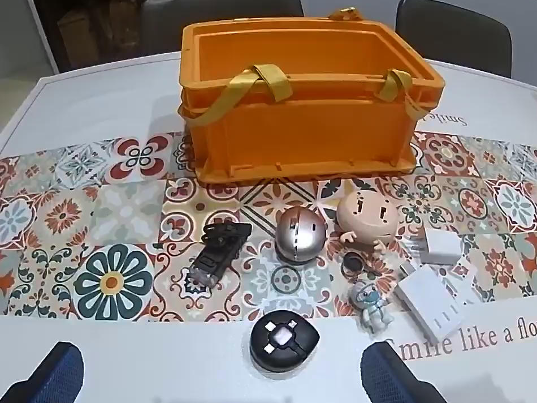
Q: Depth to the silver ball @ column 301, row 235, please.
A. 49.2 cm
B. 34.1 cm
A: B
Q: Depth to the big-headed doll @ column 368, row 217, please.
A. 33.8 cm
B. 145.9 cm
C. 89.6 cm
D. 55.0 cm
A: A
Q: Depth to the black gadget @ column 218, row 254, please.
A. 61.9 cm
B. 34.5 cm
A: B
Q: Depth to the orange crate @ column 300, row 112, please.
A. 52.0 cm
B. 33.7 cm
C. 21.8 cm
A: B
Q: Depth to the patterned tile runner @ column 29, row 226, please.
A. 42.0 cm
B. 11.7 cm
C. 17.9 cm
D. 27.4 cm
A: A
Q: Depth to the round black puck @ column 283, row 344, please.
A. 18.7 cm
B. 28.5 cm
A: B
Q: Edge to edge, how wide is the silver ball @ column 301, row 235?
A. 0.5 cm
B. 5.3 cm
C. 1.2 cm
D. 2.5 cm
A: B
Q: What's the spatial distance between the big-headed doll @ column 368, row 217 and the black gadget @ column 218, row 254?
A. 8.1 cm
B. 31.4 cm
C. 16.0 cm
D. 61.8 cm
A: C
